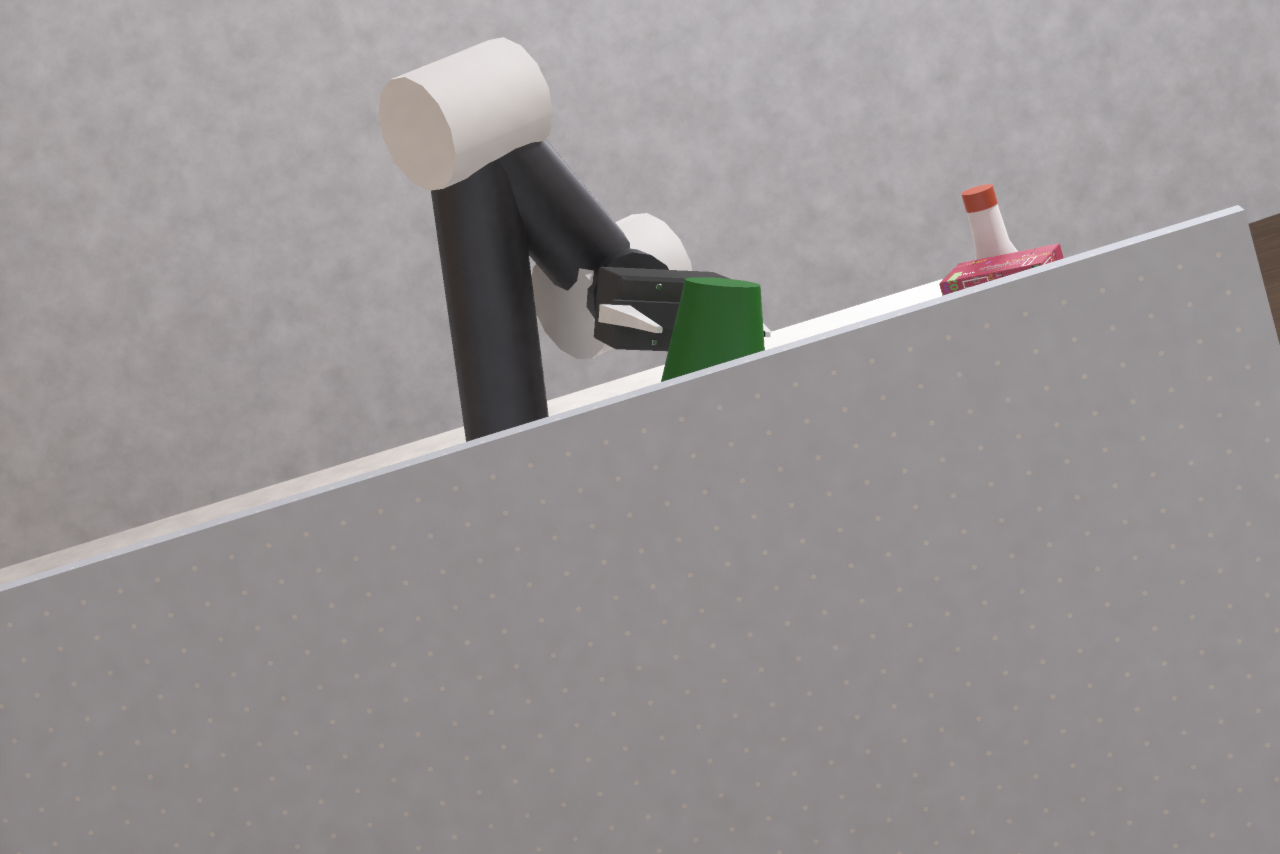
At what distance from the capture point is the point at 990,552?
6.555ft

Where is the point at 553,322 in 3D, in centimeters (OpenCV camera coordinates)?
(-7.3, -8.9, 233.3)

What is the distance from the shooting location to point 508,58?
2.186 m

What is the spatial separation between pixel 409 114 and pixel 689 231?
130.15 inches

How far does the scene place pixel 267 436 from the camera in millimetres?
5422

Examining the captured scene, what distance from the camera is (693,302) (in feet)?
6.692

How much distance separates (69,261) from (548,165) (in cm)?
324.0

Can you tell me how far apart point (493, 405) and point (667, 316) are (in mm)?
205

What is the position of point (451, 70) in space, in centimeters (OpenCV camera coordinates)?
(-14.8, -28.0, 216.2)

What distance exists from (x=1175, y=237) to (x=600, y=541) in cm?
46.3

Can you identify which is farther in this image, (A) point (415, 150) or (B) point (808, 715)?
(A) point (415, 150)

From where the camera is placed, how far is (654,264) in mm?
2273

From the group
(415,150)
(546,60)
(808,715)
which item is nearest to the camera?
(808,715)

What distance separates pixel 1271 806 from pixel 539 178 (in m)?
0.752

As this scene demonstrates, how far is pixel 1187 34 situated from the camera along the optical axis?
552.4cm

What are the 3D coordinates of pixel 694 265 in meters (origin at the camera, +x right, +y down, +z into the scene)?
(0.108, -0.321, 5.475)

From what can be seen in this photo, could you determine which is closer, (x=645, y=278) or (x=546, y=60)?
(x=645, y=278)

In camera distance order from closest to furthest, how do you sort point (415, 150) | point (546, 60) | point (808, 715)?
1. point (808, 715)
2. point (415, 150)
3. point (546, 60)

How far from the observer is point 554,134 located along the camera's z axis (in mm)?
5380

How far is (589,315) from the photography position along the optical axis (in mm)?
2291

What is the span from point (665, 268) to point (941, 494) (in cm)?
39.4

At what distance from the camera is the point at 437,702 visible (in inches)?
79.52
